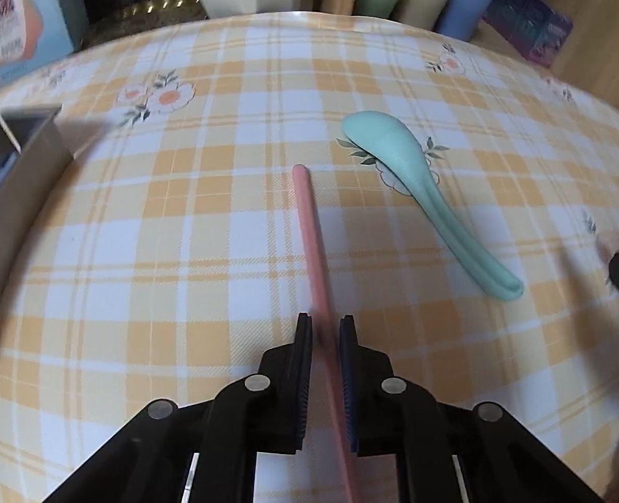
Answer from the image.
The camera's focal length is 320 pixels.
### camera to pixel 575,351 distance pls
13.1 centimetres

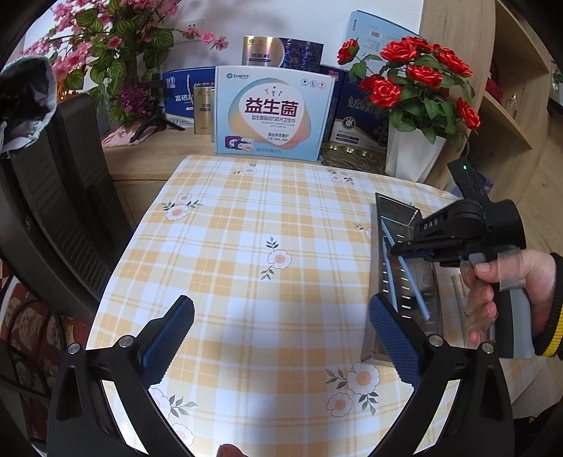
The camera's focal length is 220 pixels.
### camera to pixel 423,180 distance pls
50.8 centimetres

